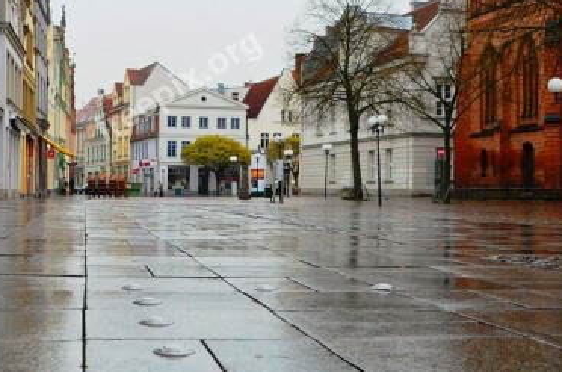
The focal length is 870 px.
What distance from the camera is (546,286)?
20.3 feet

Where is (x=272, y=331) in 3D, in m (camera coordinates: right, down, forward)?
(-0.04, 0.65, 3.90)

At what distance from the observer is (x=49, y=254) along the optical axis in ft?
24.7

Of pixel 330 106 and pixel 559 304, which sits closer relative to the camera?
pixel 559 304

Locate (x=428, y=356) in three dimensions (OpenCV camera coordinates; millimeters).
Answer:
(563, 652, 3426)

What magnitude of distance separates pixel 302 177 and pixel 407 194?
1819 cm

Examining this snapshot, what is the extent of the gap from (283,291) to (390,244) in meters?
5.43

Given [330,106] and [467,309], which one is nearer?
[467,309]

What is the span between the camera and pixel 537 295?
5.62 meters

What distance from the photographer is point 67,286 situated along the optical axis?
17.3 ft

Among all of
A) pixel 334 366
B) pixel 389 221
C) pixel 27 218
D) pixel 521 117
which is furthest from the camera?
pixel 521 117

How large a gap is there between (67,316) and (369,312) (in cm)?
158

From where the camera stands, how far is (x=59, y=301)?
15.0ft

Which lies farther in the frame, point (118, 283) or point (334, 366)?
point (118, 283)

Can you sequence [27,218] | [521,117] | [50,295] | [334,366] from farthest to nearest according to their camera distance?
[521,117] > [27,218] > [50,295] > [334,366]

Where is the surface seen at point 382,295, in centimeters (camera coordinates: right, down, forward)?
(62, 67, 540)

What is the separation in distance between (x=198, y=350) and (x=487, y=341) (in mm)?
1275

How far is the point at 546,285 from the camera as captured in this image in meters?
6.29

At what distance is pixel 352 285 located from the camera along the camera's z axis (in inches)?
234

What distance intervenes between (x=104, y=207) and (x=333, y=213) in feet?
23.7

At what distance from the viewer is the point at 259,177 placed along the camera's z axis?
186 ft

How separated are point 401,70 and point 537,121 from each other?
9.08 metres

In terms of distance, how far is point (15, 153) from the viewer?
45248 mm
